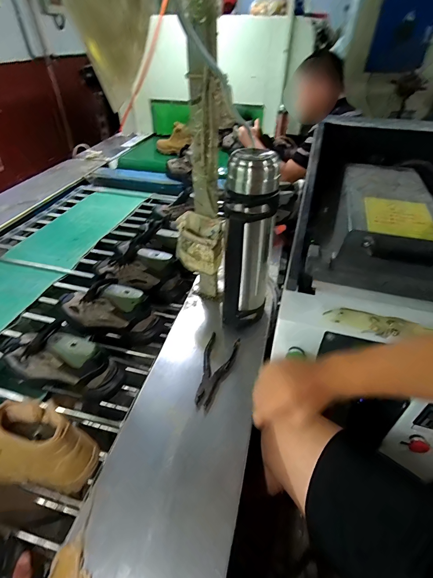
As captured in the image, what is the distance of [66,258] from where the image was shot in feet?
3.77

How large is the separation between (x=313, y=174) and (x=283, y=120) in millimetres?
1417

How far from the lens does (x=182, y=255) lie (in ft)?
2.52

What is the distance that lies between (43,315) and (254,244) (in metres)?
0.64

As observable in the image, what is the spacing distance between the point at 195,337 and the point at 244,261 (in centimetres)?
24.0

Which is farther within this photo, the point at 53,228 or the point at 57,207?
the point at 57,207

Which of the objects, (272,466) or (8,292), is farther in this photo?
(8,292)

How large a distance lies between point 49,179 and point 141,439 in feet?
5.20

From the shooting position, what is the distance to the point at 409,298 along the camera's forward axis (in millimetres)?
614

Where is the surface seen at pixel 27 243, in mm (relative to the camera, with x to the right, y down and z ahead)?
(-771, -183, 1241)

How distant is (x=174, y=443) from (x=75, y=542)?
19.5cm

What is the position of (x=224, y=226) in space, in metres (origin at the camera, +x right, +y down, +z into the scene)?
(0.018, -0.143, 0.704)

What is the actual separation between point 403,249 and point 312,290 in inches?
7.44

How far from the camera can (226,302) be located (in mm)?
764

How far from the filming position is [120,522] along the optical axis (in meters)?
0.47

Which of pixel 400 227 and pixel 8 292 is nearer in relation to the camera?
pixel 400 227

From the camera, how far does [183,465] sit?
54.1 cm

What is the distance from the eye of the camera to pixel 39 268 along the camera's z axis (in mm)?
1060

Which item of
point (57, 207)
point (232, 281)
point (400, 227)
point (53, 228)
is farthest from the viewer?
point (57, 207)

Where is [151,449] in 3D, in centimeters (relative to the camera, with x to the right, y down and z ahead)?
(-11.7, 29.0, 55.1)

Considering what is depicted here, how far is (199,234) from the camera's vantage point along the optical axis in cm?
73.4

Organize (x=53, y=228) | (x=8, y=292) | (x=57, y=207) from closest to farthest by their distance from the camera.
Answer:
(x=8, y=292)
(x=53, y=228)
(x=57, y=207)

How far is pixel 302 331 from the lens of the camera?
0.61 meters
